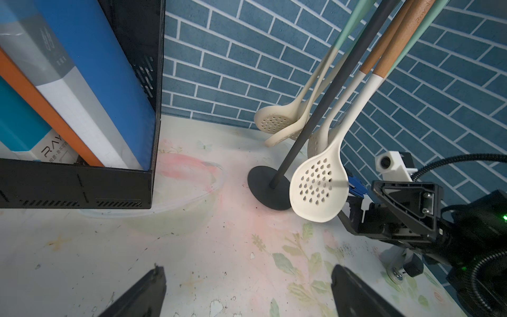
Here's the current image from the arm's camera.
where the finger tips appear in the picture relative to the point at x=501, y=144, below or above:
Below.
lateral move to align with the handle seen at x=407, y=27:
Right: 20.4 cm.
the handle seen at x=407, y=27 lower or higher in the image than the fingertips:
Higher.
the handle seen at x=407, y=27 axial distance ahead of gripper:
21.8 cm.
